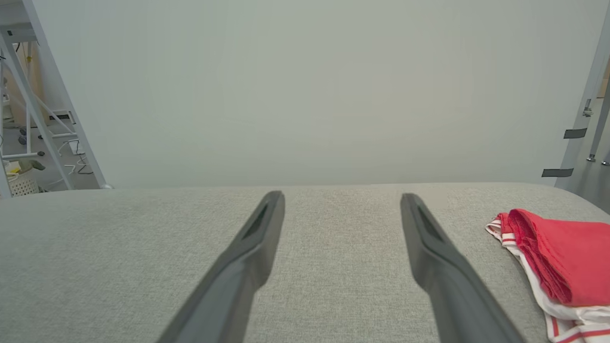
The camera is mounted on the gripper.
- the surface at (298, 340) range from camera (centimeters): 23.6
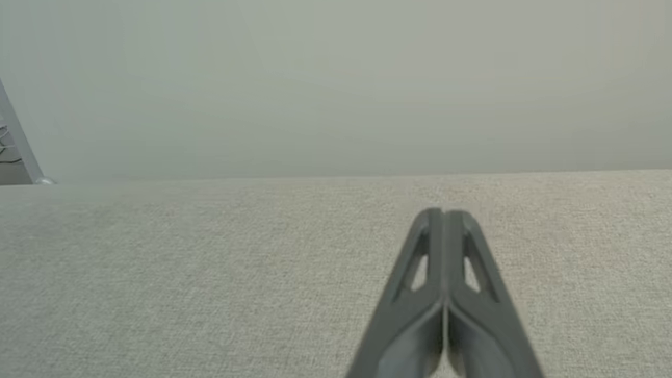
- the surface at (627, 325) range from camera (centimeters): 27.1
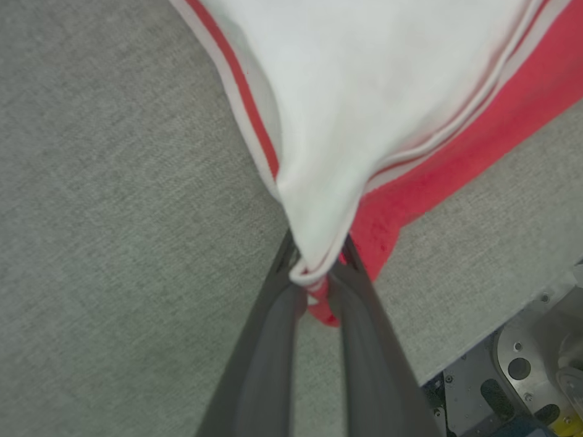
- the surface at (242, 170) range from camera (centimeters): 10.6
